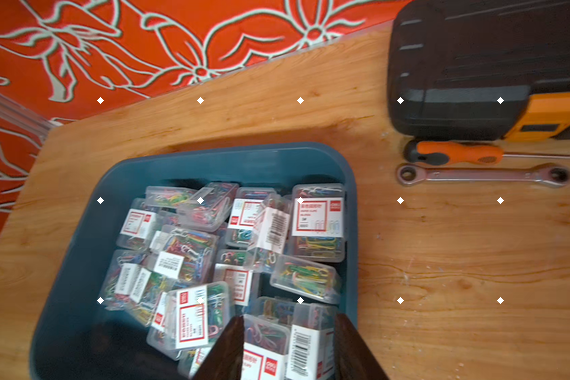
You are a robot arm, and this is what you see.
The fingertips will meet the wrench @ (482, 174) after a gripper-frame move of 7 in right, 0 in up and 6 in forward.
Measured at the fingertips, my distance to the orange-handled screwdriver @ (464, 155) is 9 in.
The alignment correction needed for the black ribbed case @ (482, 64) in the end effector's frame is 7 in right and 4 in up.
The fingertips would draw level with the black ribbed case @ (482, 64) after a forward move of 7 in.
